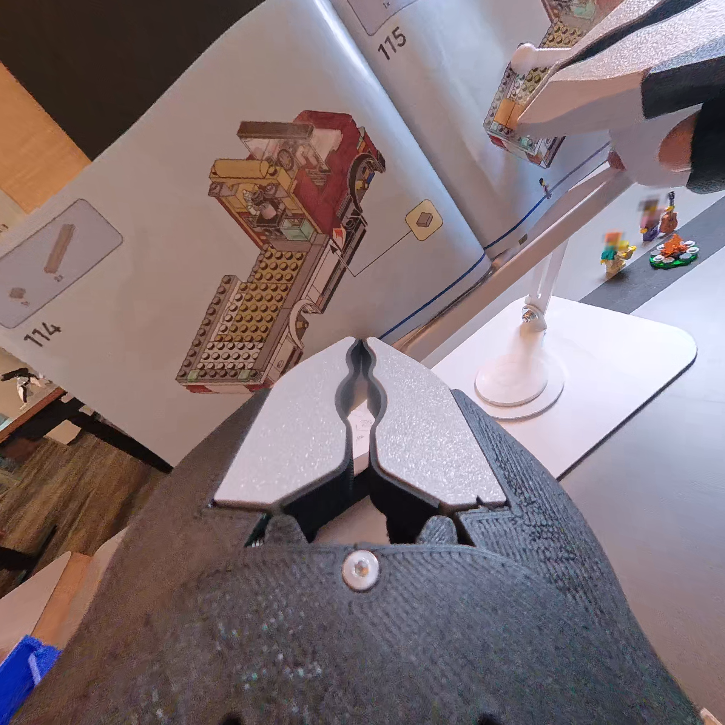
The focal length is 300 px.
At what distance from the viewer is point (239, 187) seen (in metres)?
0.12

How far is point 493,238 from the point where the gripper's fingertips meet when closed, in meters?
0.08

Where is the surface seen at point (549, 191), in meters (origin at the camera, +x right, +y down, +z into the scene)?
(0.091, -0.083, 0.147)

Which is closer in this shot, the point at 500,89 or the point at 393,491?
the point at 393,491

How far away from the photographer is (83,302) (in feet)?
0.39

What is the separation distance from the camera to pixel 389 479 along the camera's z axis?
0.226ft

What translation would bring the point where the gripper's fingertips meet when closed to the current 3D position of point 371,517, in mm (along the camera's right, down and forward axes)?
(9, 148, 129)

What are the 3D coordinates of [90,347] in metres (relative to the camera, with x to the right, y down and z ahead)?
(-0.110, -0.006, 0.123)

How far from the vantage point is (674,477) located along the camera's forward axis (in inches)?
7.34

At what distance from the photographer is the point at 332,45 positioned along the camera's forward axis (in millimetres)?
112

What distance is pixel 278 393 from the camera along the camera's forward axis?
9.3 centimetres

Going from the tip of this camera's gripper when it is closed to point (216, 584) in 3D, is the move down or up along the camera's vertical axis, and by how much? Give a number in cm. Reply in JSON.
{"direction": "down", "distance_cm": 4.4}

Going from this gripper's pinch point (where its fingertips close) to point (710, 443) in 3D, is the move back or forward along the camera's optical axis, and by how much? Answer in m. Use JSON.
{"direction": "forward", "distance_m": 0.044}

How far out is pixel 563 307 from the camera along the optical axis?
1.036 feet

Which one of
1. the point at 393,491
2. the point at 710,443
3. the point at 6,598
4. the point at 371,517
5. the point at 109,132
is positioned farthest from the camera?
the point at 6,598

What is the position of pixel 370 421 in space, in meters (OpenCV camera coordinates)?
(0.008, 0.058, 0.299)

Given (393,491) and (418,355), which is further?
(418,355)

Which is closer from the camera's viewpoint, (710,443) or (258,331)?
(258,331)

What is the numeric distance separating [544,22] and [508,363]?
228 millimetres

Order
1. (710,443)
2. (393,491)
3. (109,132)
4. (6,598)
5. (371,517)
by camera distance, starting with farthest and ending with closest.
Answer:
(6,598) > (371,517) > (710,443) > (109,132) > (393,491)

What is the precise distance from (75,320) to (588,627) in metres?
0.17

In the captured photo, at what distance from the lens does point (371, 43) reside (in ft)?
0.40

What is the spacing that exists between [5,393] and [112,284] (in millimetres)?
5346

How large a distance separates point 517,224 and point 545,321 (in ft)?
0.64

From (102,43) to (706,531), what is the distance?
1.165 ft

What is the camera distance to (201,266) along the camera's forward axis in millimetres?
123

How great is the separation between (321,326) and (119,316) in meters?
0.08
